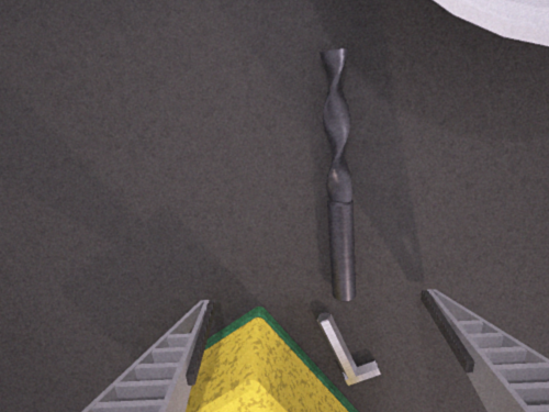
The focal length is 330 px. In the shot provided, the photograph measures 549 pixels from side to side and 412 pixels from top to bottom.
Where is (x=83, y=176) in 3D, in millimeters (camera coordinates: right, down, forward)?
(-69, -11, 124)

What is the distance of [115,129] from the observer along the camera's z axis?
0.12 m

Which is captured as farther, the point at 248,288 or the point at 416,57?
the point at 248,288

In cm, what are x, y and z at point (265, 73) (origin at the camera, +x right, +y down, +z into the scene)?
(-0.3, -4.4, 11.0)

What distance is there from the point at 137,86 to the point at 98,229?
56 millimetres

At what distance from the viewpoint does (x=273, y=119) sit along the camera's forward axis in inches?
4.51

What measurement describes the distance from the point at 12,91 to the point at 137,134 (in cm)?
4.3

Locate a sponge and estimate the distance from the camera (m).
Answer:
[267, 400], 0.106 m

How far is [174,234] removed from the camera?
0.428 ft

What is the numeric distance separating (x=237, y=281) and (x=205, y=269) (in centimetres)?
1.4

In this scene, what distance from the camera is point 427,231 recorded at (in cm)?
12.7

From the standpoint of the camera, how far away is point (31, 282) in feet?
0.46

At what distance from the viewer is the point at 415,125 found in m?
0.11

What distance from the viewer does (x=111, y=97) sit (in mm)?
114

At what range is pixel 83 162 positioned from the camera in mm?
122

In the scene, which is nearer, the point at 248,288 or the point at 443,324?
the point at 443,324

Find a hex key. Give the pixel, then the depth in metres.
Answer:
[344, 353], 0.141 metres

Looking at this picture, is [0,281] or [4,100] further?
[0,281]
